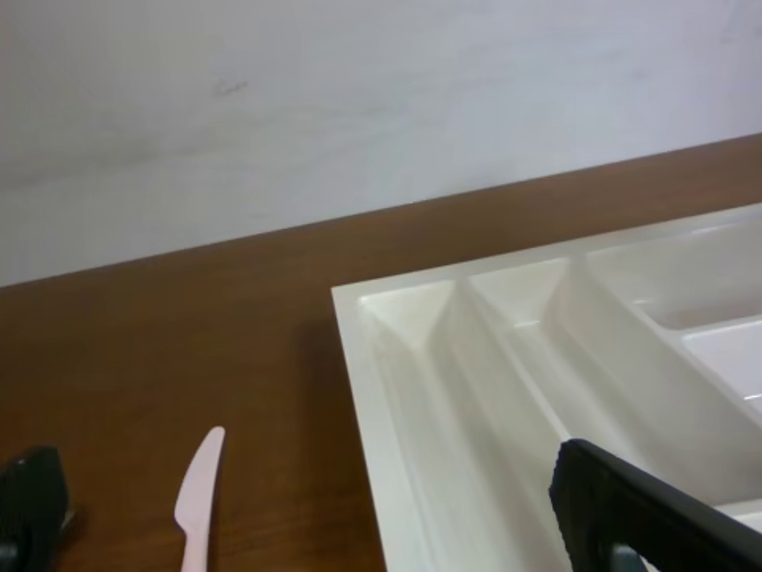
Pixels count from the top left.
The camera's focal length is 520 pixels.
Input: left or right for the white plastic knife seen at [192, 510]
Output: The white plastic knife seen at [192, 510]? left.
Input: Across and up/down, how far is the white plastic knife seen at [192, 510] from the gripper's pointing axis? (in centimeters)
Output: The gripper should go 6.9 centimeters left and 17.6 centimeters down.
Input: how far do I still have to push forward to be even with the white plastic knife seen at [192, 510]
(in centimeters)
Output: Still 14.0 centimeters.
